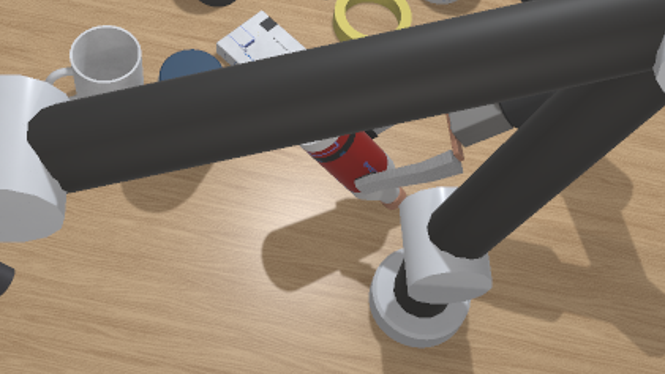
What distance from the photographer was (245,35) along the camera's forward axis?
1.299 meters

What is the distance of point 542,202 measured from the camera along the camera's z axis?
89.3 cm

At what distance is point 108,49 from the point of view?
4.003ft

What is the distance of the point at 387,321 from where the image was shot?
1126 mm

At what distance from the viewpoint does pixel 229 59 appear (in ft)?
4.233

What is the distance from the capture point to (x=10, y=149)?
0.689 meters

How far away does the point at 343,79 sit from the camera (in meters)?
0.687

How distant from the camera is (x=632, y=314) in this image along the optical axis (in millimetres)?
1200

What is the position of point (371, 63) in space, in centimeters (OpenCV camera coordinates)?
(2.7, -8.4, 68.7)

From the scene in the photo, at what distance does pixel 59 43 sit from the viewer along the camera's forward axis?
1287 millimetres
